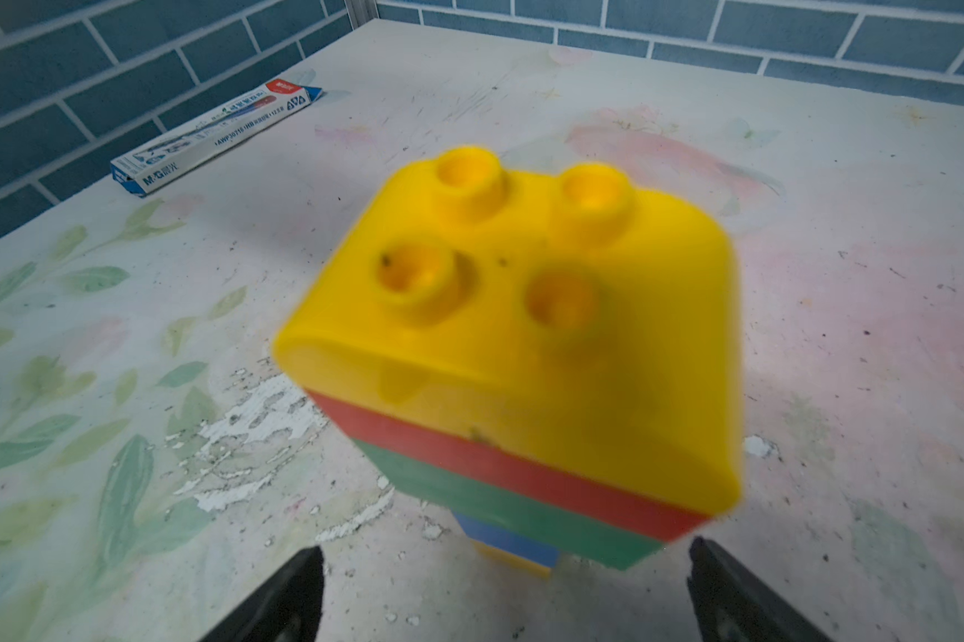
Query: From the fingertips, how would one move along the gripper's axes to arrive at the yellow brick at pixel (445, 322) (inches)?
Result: 0.3 left, 2.7 up, 0.8 back
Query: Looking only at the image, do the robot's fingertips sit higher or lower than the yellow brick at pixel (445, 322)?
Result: lower
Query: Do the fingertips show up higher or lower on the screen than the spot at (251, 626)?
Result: higher
